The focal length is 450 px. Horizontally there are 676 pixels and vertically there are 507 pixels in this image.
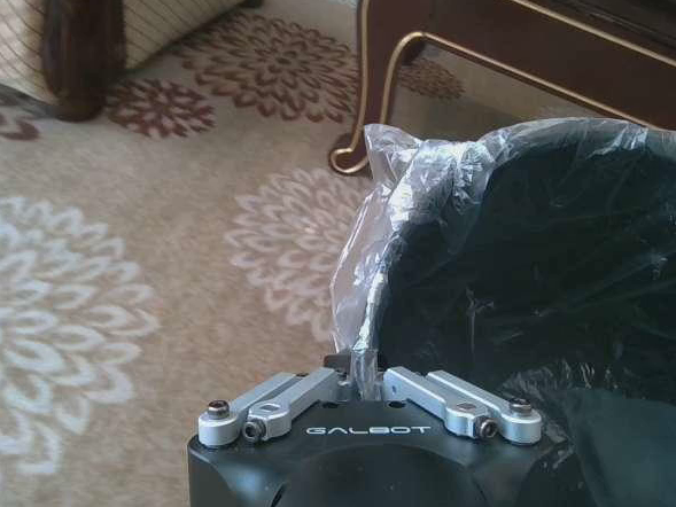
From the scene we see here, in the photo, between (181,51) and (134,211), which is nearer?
(134,211)

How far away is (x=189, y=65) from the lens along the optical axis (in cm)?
108.0

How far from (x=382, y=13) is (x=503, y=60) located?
20.9 centimetres

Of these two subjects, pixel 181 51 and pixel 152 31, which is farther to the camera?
pixel 181 51

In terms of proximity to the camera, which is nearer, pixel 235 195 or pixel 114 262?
pixel 114 262

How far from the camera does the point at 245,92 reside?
1068 millimetres

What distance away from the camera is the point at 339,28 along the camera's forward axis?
1.508 metres

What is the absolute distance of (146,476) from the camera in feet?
1.572

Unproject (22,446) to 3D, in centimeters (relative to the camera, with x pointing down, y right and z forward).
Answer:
(20.4, -33.2, 46.4)

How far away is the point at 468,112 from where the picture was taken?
1.346 meters

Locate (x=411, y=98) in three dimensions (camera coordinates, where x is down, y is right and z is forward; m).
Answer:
(-0.446, 0.211, 1.304)

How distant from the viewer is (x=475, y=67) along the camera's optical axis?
1.626 m

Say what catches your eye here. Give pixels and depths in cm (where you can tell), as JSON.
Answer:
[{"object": "trash bin", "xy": [535, 288]}, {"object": "curved table leg", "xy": [371, 91], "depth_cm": 82.9}]

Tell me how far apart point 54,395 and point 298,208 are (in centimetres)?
48.7

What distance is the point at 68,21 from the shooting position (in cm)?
68.7

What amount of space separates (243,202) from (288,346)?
30.2 centimetres

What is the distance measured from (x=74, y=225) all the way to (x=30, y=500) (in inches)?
15.14

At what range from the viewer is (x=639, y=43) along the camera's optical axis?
0.668 m
